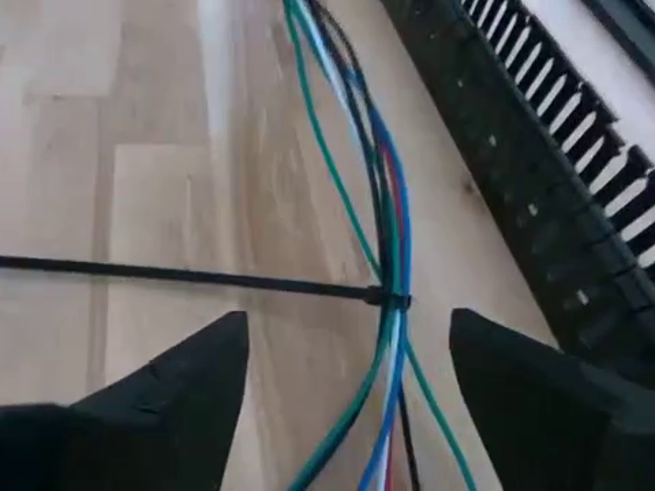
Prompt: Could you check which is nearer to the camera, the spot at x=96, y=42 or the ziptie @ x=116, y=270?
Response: The ziptie @ x=116, y=270, I think.

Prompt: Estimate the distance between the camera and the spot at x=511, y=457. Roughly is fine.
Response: It's about 82 mm away.

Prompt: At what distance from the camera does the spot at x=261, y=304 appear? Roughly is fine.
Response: The depth is 173 mm.

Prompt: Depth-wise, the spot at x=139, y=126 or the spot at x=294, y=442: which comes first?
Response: The spot at x=294, y=442 is nearer.

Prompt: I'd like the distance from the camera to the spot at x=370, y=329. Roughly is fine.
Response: Somewhere near 176 mm.

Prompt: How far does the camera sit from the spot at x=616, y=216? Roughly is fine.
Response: It's roughly 201 mm from the lens.

